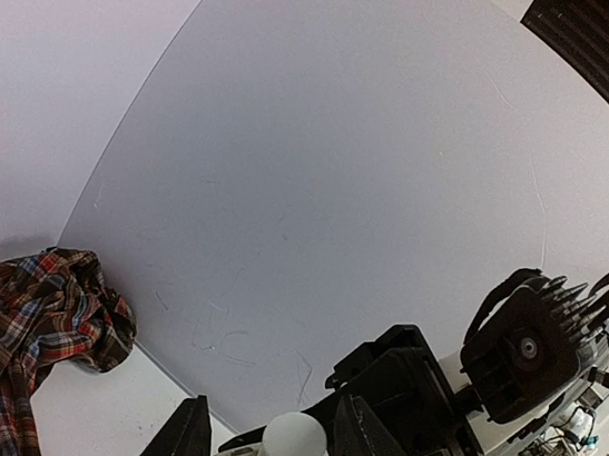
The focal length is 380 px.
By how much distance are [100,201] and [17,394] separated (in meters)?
0.455

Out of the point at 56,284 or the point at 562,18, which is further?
the point at 562,18

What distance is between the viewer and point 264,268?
678mm

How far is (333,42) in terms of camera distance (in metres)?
0.602

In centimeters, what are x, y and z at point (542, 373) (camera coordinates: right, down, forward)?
(7.4, 4.4, 9.5)

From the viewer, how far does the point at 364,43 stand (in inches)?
23.26

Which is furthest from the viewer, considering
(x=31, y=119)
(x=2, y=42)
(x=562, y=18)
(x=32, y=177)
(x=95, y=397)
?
(x=562, y=18)

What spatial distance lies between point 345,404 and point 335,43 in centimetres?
63.0

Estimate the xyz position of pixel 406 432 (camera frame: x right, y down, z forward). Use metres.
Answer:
(0.044, 0.086, 0.141)

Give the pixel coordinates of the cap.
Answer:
(293, 444)

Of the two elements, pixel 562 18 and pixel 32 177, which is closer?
pixel 32 177

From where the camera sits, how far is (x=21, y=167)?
0.541m

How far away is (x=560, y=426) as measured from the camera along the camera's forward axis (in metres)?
1.442

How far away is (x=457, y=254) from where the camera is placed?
0.602 metres

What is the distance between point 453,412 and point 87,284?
2.344 ft

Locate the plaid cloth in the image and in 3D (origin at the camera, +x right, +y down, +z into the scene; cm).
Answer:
(37, 316), at (-41.8, 14.3, 48.2)

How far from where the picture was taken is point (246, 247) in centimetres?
68.0

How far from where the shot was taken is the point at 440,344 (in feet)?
2.044

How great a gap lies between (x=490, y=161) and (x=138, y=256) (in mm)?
690
